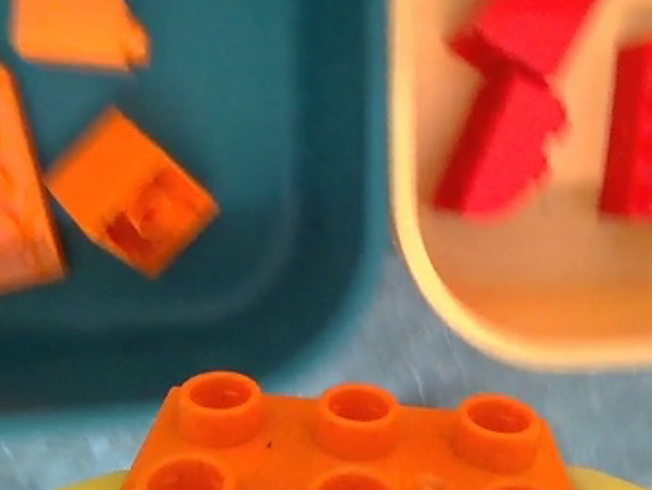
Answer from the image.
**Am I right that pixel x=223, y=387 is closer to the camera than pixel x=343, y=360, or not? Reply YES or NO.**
YES

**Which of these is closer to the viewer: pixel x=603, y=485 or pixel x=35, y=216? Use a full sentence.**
The nearer to the camera, of pixel x=603, y=485 and pixel x=35, y=216, is pixel x=603, y=485.

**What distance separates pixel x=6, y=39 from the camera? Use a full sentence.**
From the lens, pixel x=6, y=39 is about 22.5 cm away.

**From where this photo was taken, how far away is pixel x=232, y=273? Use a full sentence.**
Pixel x=232, y=273 appears at a camera distance of 24.3 cm.

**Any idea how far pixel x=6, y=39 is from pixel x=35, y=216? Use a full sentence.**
The Euclidean distance from pixel x=6, y=39 to pixel x=35, y=216 measures 5.7 cm.

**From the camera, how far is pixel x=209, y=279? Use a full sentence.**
The distance between the lens and pixel x=209, y=279 is 24.2 cm.

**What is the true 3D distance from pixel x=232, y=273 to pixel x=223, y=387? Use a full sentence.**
The Euclidean distance from pixel x=232, y=273 to pixel x=223, y=387 measures 15.9 cm.

